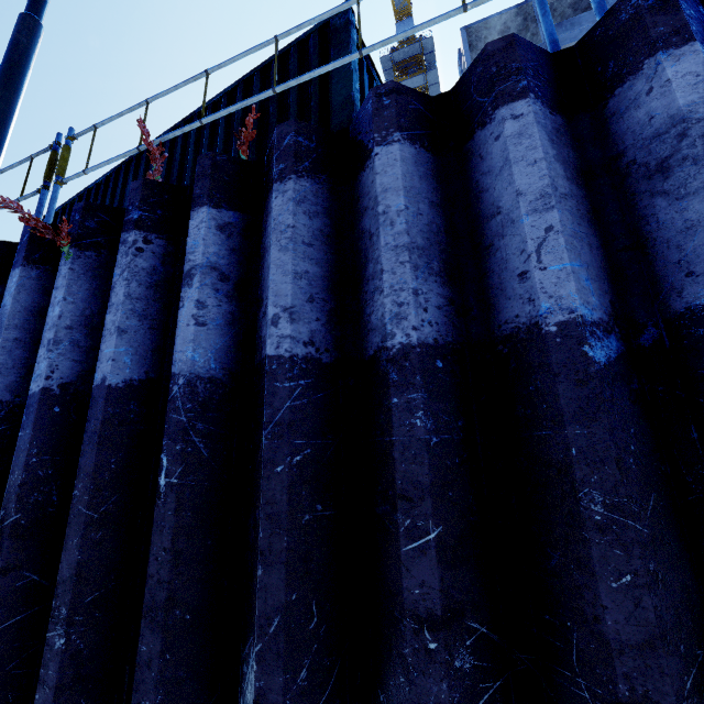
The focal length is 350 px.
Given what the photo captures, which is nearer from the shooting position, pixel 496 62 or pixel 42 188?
pixel 496 62

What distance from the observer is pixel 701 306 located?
1021 millimetres

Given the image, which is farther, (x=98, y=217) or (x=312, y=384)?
(x=98, y=217)

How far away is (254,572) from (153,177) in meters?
2.21

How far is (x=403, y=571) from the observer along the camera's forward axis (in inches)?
41.1

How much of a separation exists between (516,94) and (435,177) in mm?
395

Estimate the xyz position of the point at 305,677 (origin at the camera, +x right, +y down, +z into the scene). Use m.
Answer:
(-0.15, 1.02, 1.10)

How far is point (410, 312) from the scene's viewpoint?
1.25m

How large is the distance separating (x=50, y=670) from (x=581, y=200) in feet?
8.81

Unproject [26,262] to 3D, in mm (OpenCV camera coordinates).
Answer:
(-2130, -587, 2307)

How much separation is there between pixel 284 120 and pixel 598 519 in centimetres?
399

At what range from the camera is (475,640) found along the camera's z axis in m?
1.00

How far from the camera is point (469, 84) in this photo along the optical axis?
152cm

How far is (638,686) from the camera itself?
0.81 metres

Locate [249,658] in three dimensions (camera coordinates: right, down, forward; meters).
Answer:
(-0.35, 1.03, 1.18)

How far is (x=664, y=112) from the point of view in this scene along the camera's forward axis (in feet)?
3.79

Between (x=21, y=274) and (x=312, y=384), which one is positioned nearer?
(x=312, y=384)

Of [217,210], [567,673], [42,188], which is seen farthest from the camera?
[42,188]

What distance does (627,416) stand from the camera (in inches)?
39.5

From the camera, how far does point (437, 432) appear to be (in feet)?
3.76

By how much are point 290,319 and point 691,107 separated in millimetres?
1496

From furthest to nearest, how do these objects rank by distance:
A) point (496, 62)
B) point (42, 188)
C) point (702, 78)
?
point (42, 188) > point (496, 62) > point (702, 78)

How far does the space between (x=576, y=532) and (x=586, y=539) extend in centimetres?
3
